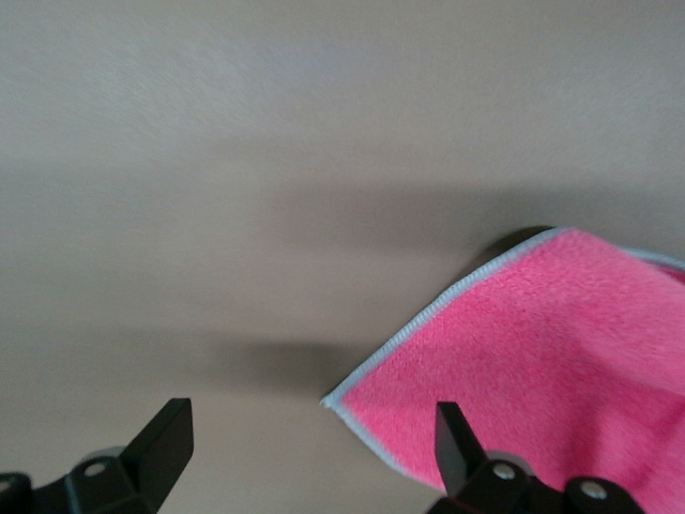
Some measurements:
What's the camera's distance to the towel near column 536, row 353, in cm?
21.0
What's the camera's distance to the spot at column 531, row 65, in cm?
18.0
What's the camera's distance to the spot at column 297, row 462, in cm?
23.3
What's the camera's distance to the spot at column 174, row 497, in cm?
24.1
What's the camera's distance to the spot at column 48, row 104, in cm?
18.7
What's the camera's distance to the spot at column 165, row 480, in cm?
12.7
